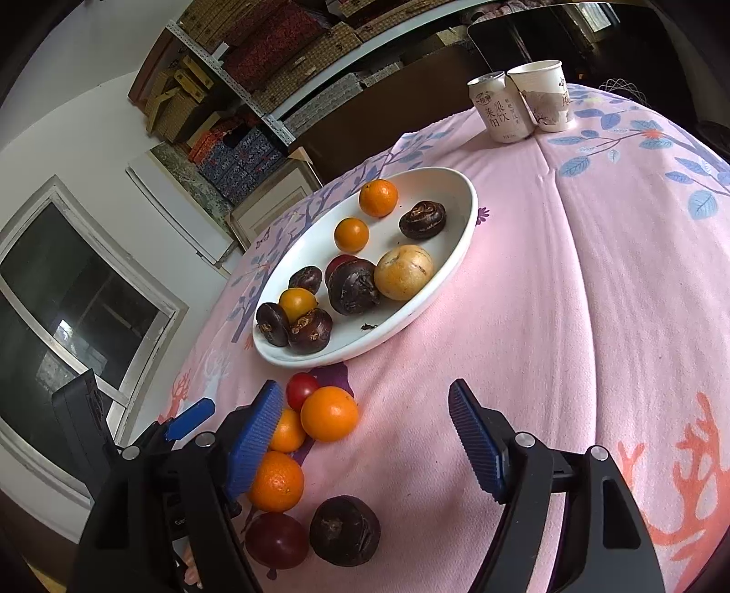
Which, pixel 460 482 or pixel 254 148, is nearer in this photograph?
pixel 460 482

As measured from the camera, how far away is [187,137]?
3.877ft

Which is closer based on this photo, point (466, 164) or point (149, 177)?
point (466, 164)

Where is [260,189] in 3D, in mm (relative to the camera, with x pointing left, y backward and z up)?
(521, -1220, 595)

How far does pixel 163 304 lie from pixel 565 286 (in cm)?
157.4

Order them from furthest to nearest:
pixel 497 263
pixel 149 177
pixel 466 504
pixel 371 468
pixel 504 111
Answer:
pixel 149 177, pixel 504 111, pixel 497 263, pixel 371 468, pixel 466 504

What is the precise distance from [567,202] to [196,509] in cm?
26.6

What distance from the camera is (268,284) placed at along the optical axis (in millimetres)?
328

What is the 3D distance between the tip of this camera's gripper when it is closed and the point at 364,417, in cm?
5.6

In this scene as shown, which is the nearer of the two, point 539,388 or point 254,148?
point 539,388

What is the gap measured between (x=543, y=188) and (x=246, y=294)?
1.557ft

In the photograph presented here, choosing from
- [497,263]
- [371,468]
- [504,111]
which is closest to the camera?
[371,468]

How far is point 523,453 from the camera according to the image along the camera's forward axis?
2.54 inches

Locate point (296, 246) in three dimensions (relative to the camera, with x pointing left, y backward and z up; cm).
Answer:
(9.2, -35.6, 8.5)

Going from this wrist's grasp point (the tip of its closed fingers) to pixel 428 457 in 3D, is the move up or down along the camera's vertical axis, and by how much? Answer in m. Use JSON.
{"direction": "down", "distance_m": 0.042}

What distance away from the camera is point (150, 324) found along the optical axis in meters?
1.180

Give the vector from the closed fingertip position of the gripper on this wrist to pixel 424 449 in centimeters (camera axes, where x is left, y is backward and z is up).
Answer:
(-3.0, -0.8, -3.8)

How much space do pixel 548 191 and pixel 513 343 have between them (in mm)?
146

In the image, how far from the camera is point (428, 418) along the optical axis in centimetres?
14.8

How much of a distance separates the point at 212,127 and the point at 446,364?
1721 mm

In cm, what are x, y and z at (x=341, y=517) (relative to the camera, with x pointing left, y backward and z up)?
(1.3, -11.7, -10.7)

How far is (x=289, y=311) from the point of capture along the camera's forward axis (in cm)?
24.6

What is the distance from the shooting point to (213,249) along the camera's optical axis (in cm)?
138.9

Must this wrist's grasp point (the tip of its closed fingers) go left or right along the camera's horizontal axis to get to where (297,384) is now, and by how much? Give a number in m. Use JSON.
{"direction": "left", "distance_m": 0.052}

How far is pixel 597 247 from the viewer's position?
0.131 meters

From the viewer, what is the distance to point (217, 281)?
4.555 feet

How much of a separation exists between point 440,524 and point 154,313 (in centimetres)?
156.8
